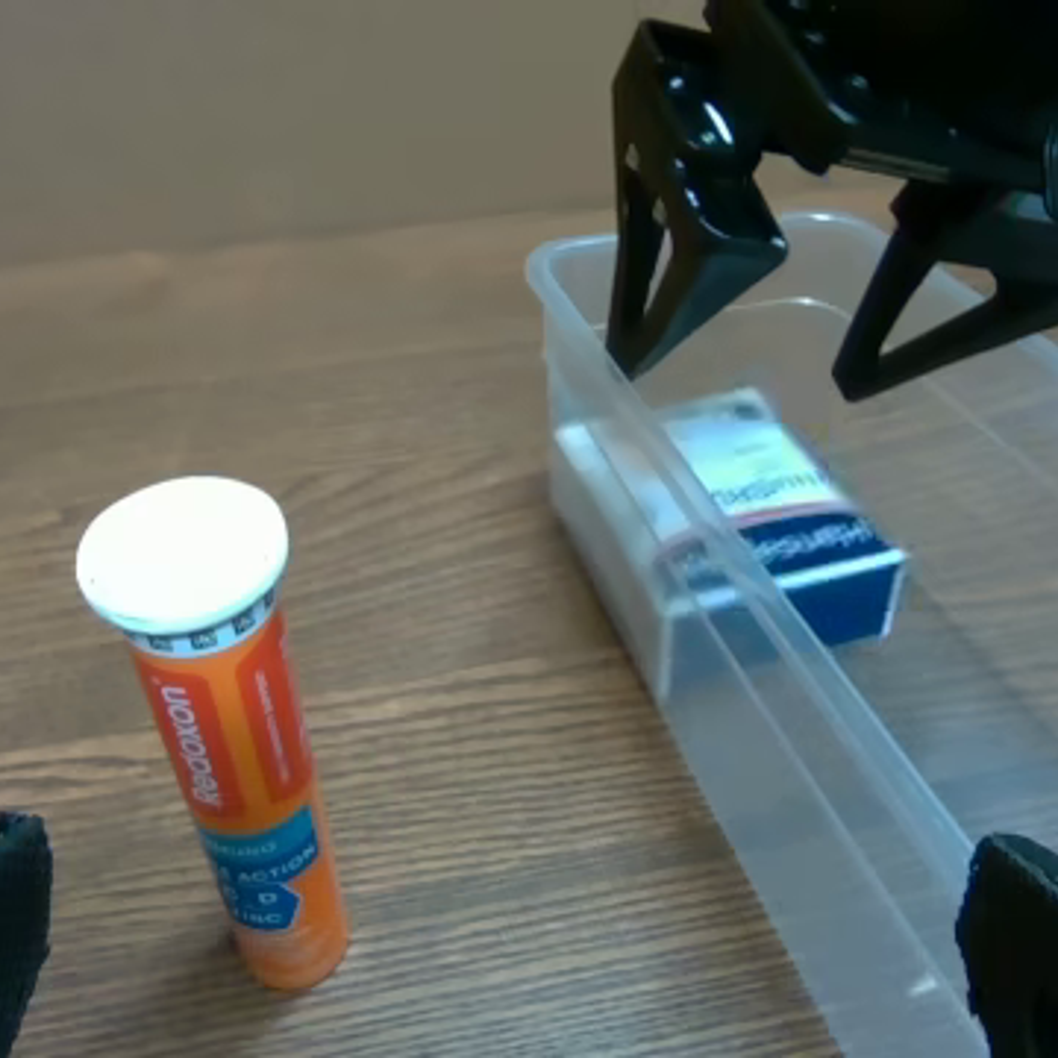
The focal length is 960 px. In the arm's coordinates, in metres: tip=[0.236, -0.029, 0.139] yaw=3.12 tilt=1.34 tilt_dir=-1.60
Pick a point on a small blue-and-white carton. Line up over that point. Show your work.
Small blue-and-white carton: pixel (780, 515)
Where the gripper would land: below the picture
Gap right in the picture ≈ 0.086 m
Gap up in the picture ≈ 0.179 m
Picture right, in the arm's axes = (cos(yaw), sin(yaw)) = (cos(3.12), sin(3.12)) = (-1.000, 0.022)
Picture up, in the arm's axes = (-sin(yaw), cos(yaw)) = (-0.022, -1.000)
Move = gap right × picture right + gap up × picture up = 0.086 × (-1.000, 0.022) + 0.179 × (-0.022, -1.000) = (-0.090, -0.177) m
Target = tip + move = (0.236, -0.029) + (-0.090, -0.177) = (0.146, -0.206) m
Distance to move = √((-0.090)² + (-0.177)²) = 0.199 m
Lined up to begin with (within 0.02 m)? 0.199 ≥ 0.02, so no
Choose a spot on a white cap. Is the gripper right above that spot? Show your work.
White cap: pixel (183, 553)
Where the gripper would land: below the picture
Gap right in the picture ≈ -0.050 m
Gap up in the picture ≈ 0.064 m
Picture right, in the arm's axes = (cos(yaw), sin(yaw)) = (cos(3.12), sin(3.12)) = (-1.000, 0.022)
Picture up, in the arm's axes = (-sin(yaw), cos(yaw)) = (-0.022, -1.000)
Move = gap right × picture right + gap up × picture up = -0.050 × (-1.000, 0.022) + 0.064 × (-0.022, -1.000) = (0.049, -0.065) m
Target = tip + move = (0.236, -0.029) + (0.049, -0.065) = (0.285, -0.094) m
Distance to move = √(0.049² + (-0.065)²) = 0.081 m
Lined up (within 0.02 m)? 0.081 ≥ 0.02, so no
